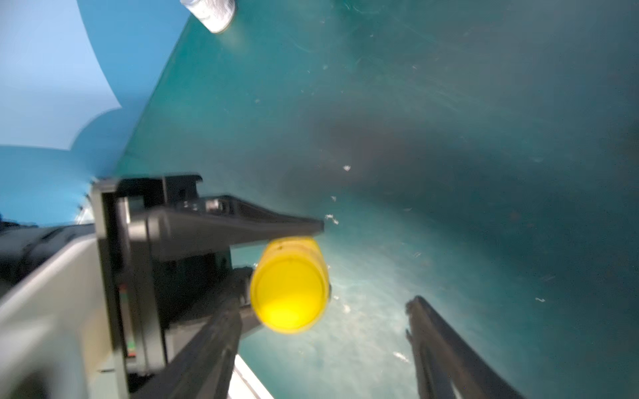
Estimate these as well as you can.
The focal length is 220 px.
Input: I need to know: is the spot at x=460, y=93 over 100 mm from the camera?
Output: Yes
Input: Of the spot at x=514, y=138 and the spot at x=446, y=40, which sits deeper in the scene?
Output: The spot at x=446, y=40 is the more distant one.
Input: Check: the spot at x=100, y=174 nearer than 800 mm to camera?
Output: Yes
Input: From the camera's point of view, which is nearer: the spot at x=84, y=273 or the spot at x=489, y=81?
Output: The spot at x=84, y=273, by the look of it.
